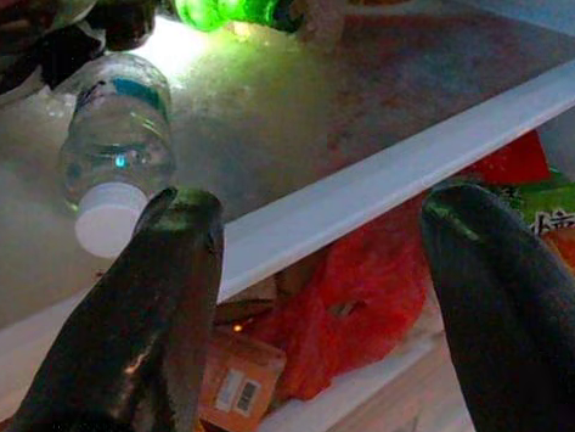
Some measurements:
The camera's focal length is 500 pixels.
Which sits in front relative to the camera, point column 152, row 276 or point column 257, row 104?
point column 152, row 276

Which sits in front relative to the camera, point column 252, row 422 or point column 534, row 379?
point column 534, row 379

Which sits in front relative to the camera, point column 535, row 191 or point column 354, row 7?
point column 535, row 191

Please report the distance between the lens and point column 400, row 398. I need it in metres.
0.522

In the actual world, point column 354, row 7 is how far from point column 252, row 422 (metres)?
0.376

